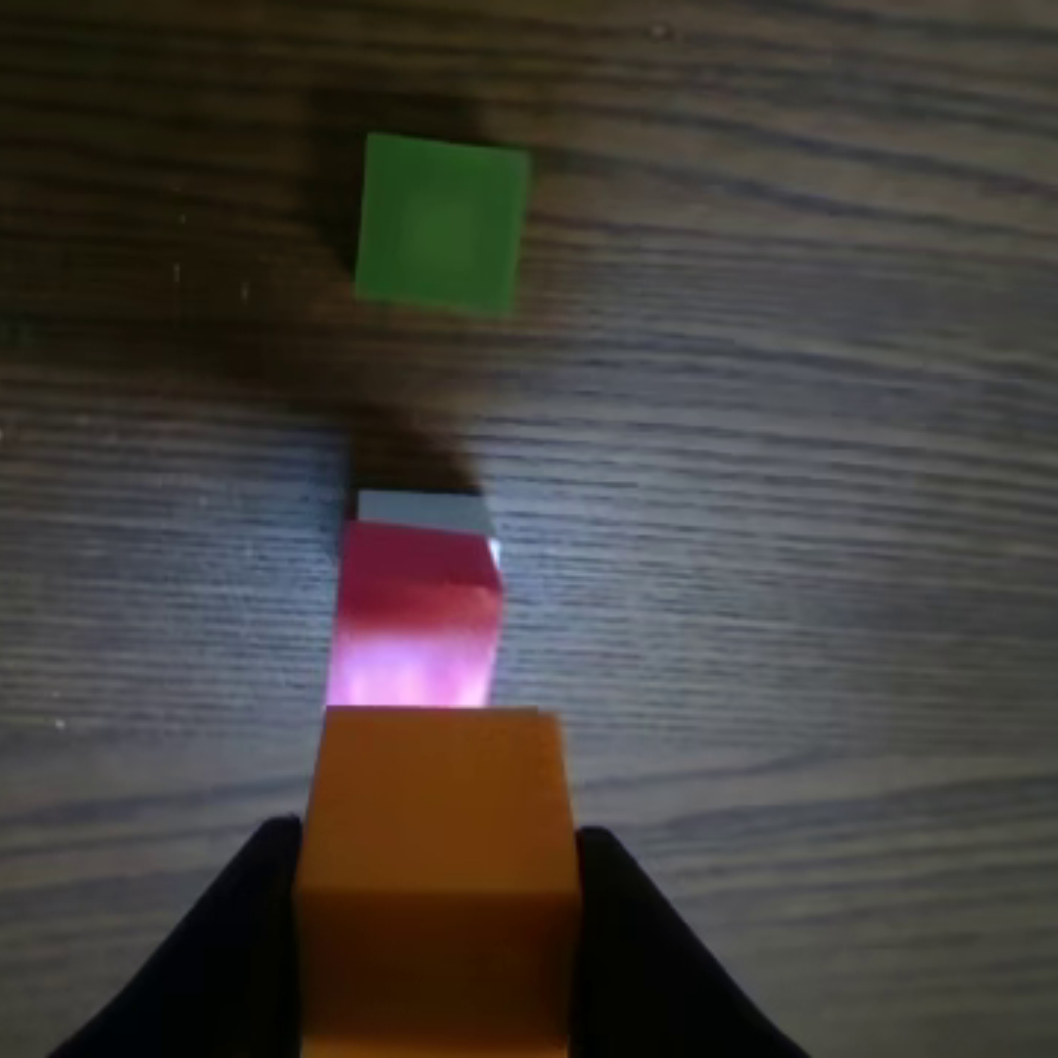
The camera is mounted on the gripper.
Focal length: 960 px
### Find which of the green cube located at (x=445, y=218) and the table located at (x=1033, y=442) lies farther from the camera.
table

### Wider than 4 cm? I mean the green cube located at (x=445, y=218). Write 1 for yes and 0 for no.
0

### Please tell me the depth of the orange cube located at (x=439, y=792) as seen from the camera. Answer in centimetres. Digits only.
9.2

### Checking: how far is the red cube located at (x=421, y=624) from my camera right now? Answer in centimetres. Digits only.
14.7

